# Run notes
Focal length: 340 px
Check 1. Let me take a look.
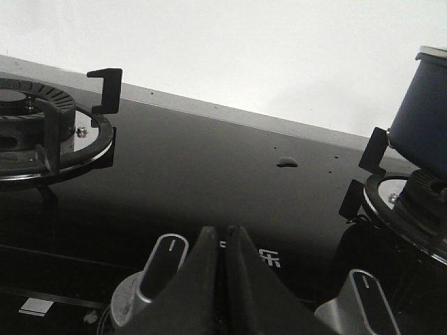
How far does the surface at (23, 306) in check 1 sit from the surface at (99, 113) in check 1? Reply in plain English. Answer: I'd say 24.5 cm.
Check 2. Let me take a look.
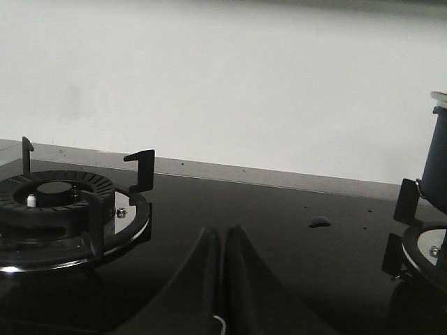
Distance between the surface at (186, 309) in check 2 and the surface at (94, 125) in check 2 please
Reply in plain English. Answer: They're about 58.2 cm apart.
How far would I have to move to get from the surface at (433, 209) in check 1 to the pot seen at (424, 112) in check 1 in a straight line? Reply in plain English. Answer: approx 8.6 cm
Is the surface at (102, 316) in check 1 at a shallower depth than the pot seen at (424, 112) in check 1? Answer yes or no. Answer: yes
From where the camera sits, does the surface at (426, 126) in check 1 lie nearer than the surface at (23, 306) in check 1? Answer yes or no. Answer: no
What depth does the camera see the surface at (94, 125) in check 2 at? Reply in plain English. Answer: It's roughly 60.2 cm from the lens.
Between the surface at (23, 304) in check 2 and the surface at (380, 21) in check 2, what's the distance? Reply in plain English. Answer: I'd say 54.8 cm.
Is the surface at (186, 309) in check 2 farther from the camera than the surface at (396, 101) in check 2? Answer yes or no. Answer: no
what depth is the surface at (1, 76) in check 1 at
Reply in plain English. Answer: The depth is 46.1 cm.
